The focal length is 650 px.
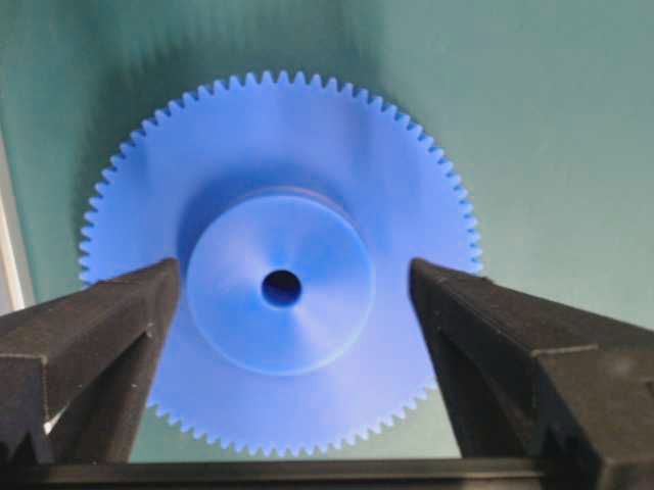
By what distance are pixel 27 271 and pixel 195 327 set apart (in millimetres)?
61

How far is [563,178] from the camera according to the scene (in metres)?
0.213

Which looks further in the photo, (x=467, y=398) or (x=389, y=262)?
(x=389, y=262)

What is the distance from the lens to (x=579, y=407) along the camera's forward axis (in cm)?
8.7

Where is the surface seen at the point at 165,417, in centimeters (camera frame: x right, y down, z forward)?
(-5.3, 6.2, 22.8)

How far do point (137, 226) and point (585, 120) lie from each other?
0.145 m

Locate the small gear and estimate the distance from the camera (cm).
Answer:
(277, 273), 19.6 cm

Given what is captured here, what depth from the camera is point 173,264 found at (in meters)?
0.158

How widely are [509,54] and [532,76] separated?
0.010 metres

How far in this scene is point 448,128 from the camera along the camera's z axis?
0.685ft

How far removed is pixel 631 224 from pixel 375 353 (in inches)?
3.82

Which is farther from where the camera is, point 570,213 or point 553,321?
point 570,213

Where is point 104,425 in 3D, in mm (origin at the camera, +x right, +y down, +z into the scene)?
(-42, 36, 128)

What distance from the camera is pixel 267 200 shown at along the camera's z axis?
7.21 inches

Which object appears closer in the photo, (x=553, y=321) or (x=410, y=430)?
(x=553, y=321)

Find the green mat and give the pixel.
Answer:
[531, 123]

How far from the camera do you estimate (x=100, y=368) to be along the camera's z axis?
0.379ft

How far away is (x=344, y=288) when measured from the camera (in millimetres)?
190

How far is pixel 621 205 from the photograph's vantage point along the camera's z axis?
0.216 m
